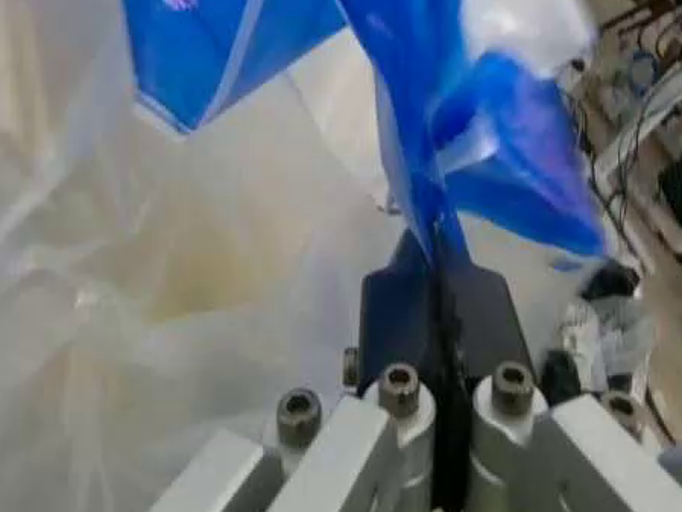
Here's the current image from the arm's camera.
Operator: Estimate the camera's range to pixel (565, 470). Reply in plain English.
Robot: The camera is separated from pixel (565, 470) by 69 millimeters.
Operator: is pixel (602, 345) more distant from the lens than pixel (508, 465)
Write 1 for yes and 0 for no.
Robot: 1
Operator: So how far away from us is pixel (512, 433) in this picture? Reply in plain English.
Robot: The distance between the lens and pixel (512, 433) is 80 millimeters.
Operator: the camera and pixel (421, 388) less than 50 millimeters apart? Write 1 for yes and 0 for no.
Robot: 0
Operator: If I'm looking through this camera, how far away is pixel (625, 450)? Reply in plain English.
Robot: In this image, the depth of pixel (625, 450) is roughly 65 millimeters.
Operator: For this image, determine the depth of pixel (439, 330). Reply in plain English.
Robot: The estimated depth of pixel (439, 330) from the camera is 105 millimeters.
